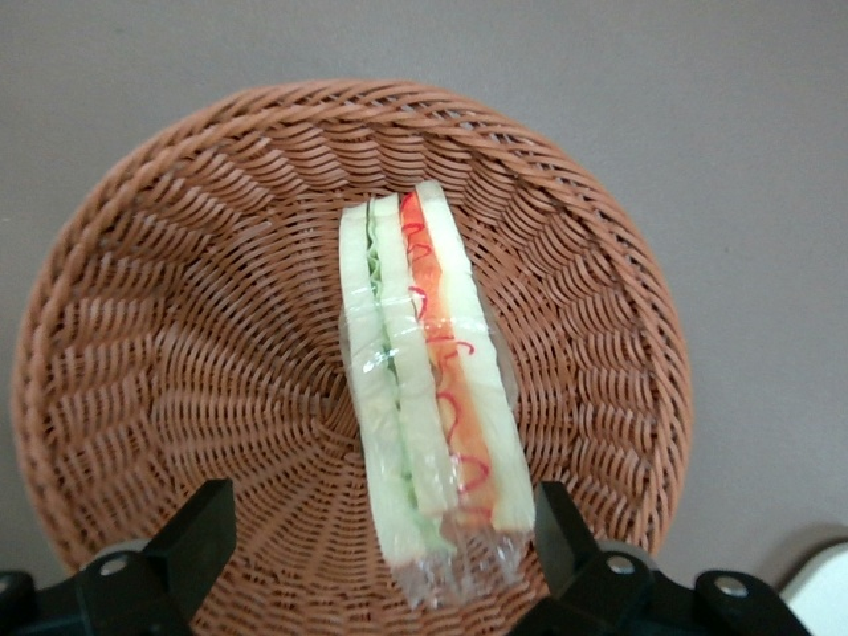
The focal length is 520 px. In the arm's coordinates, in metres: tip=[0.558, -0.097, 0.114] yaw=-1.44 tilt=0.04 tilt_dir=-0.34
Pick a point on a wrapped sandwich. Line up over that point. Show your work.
Wrapped sandwich: at (422, 399)
Spot straight below the gripper: (389, 489)
Gap right in the image ≈ 0.011 m
Gap up in the image ≈ 0.029 m
Image right, in the arm's axes = (cos(yaw), sin(yaw)) = (cos(-1.44), sin(-1.44)) = (0.130, -0.991)
Image up, in the arm's axes = (-sin(yaw), cos(yaw)) = (0.991, 0.130)
Move = gap right × image right + gap up × image up = 0.011 × (0.130, -0.991) + 0.029 × (0.991, 0.130) = (0.030, -0.007) m
New position = tip + move = (0.558, -0.097) + (0.030, -0.007) = (0.588, -0.104) m
Distance to move = √(0.030² + (-0.007)²) = 0.031 m
Lined up before moving (within 0.02 m)? 0.031 ≥ 0.02, so no
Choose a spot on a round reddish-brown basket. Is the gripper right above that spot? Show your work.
Round reddish-brown basket: at (160, 333)
Spot straight below the gripper: (389, 489)
Gap right in the image ≈ -0.118 m
Gap up in the image ≈ 0.037 m
Image right, in the arm's axes = (cos(yaw), sin(yaw)) = (cos(-1.44), sin(-1.44)) = (0.130, -0.991)
Image up, in the arm's axes = (-sin(yaw), cos(yaw)) = (0.991, 0.130)
Move = gap right × image right + gap up × image up = -0.118 × (0.130, -0.991) + 0.037 × (0.991, 0.130) = (0.021, 0.122) m
New position = tip + move = (0.558, -0.097) + (0.021, 0.122) = (0.579, 0.025) m
Distance to move = √(0.021² + 0.122²) = 0.124 m
Lined up (within 0.02 m)? 0.124 ≥ 0.02, so no
